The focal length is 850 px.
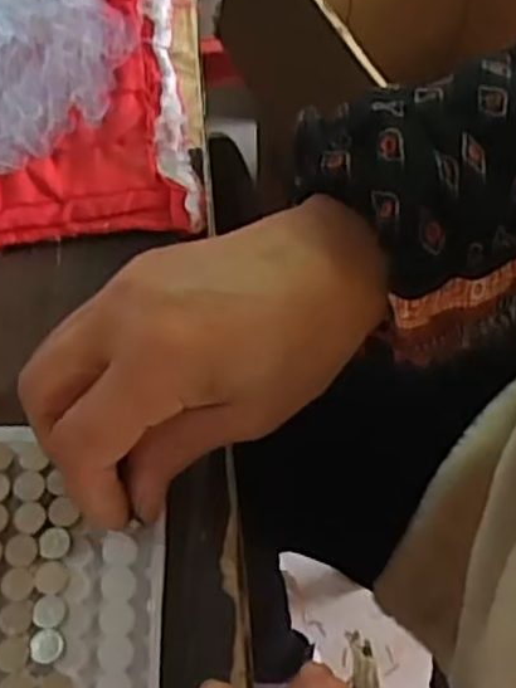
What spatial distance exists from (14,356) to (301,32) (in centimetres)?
58.7

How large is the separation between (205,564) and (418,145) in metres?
0.17

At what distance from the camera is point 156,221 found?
0.37m

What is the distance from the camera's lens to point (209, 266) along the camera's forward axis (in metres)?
0.27

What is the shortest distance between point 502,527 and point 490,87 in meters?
0.20

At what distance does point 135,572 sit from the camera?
298 mm

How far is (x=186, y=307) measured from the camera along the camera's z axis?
258 mm

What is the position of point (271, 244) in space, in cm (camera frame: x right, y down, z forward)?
(0.4, -3.2, 27.9)

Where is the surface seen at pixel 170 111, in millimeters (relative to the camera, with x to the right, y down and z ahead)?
(-39, -105, 392)

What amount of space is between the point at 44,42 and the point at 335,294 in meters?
0.22

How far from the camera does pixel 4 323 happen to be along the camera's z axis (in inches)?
13.92

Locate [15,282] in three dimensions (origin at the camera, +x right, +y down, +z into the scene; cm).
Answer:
(-10.1, -2.5, 36.1)

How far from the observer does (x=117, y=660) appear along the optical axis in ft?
0.94

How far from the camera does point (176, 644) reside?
0.30 m

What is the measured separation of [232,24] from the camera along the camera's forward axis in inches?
33.04

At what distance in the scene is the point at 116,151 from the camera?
384 millimetres
